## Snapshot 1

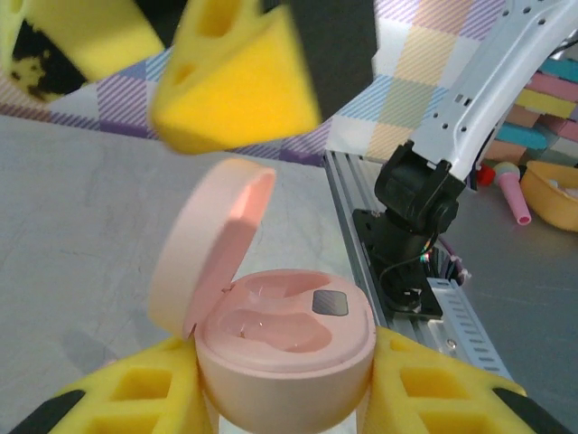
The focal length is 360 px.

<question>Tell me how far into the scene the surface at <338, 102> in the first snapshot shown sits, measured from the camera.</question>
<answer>0.097 metres</answer>
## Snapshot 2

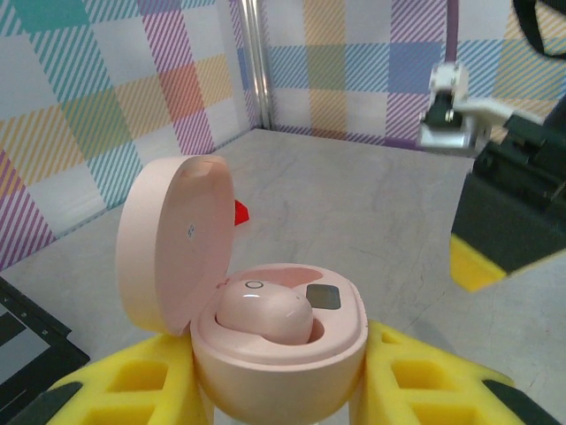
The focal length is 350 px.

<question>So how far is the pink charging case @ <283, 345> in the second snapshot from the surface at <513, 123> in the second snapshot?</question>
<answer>0.187 metres</answer>
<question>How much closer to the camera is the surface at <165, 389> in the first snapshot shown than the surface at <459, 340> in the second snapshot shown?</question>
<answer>0.222 metres</answer>
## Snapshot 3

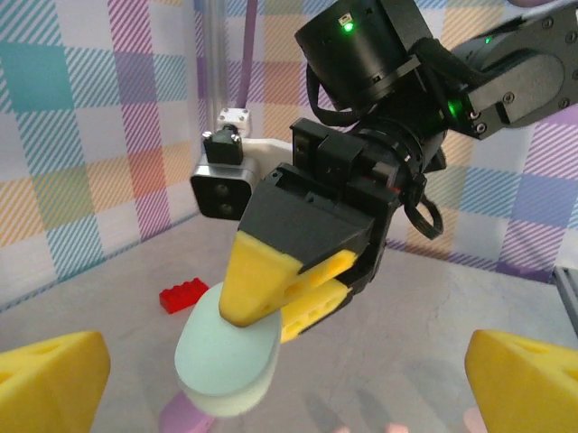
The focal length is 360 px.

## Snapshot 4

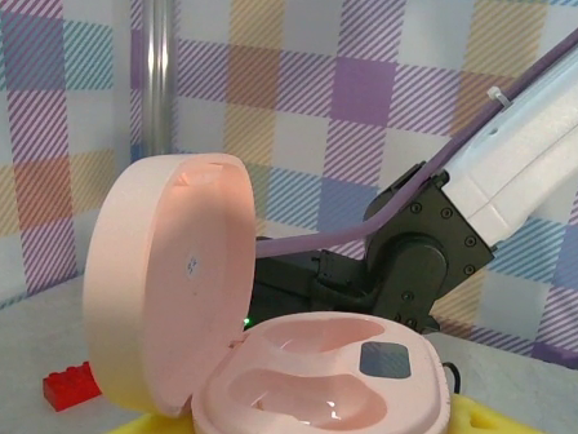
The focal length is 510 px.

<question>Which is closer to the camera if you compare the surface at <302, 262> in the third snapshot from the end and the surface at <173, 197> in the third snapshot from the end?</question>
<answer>The surface at <173, 197> in the third snapshot from the end</answer>
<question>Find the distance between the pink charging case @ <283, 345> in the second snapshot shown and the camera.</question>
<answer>0.063 metres</answer>
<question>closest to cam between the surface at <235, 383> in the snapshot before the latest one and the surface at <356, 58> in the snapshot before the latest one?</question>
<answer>The surface at <235, 383> in the snapshot before the latest one</answer>
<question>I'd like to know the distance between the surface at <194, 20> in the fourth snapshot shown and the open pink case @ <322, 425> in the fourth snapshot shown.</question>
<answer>0.827 metres</answer>
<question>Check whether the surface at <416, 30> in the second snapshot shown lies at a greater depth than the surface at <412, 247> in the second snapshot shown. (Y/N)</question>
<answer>Y</answer>
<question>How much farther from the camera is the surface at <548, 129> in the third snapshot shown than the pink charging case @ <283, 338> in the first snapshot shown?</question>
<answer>0.519 metres</answer>
